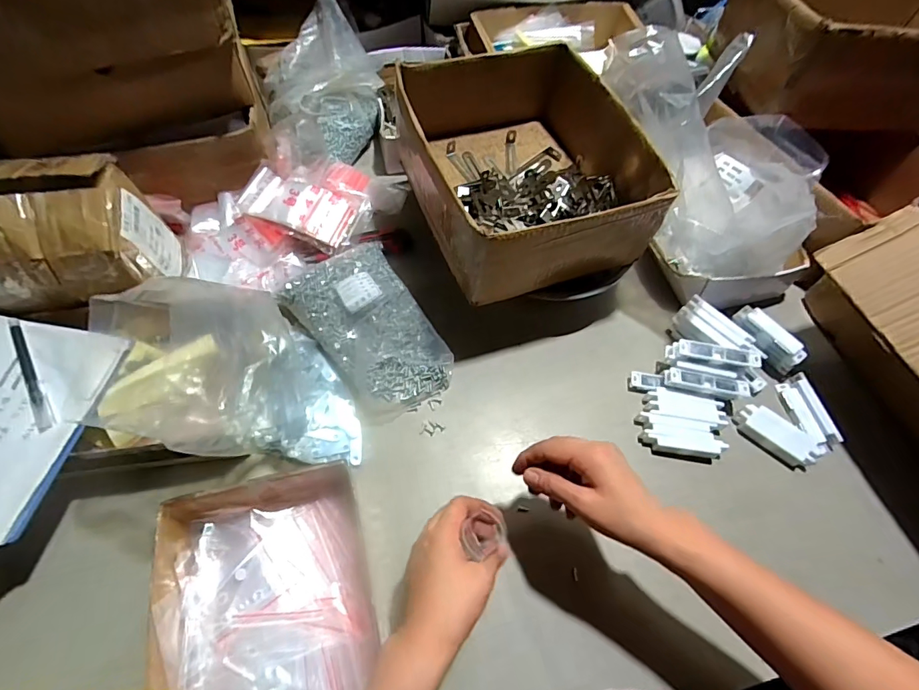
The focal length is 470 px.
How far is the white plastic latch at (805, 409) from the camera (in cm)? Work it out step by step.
Opposite edges: (789, 378), (830, 447)
Physical span ~ 10.2 cm
Span in pixels = sqrt((830 - 789)**2 + (447 - 378)**2) = 80 px
Distance = focal length * physical span / span in pixels = 470 * 10.2 / 80 = 59.9 cm
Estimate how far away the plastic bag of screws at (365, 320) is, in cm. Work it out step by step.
Opposite edges: (322, 261), (417, 405)
Physical span ~ 21.6 cm
Span in pixels = sqrt((417 - 322)**2 + (405 - 261)**2) = 173 px
Distance = focal length * physical span / span in pixels = 470 * 21.6 / 173 = 58.7 cm
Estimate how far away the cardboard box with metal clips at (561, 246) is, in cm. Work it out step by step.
Opposite edges: (413, 193), (640, 130)
Physical span ~ 30.8 cm
Span in pixels = sqrt((640 - 413)**2 + (193 - 130)**2) = 236 px
Distance = focal length * physical span / span in pixels = 470 * 30.8 / 236 = 61.3 cm
